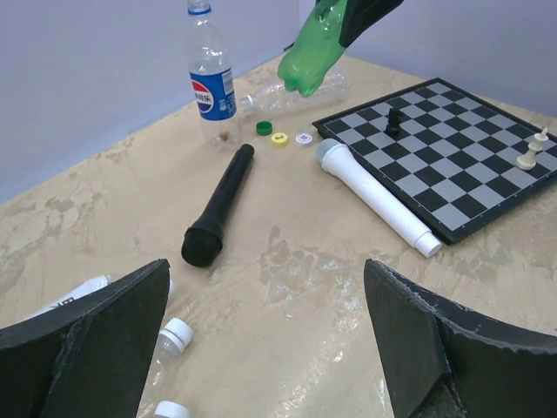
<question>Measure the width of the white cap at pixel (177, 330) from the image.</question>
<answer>~2.9cm</answer>
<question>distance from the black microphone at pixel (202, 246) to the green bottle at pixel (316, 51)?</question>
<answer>~27.1cm</answer>
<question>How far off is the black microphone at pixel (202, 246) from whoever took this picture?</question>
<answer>~40.3cm</answer>
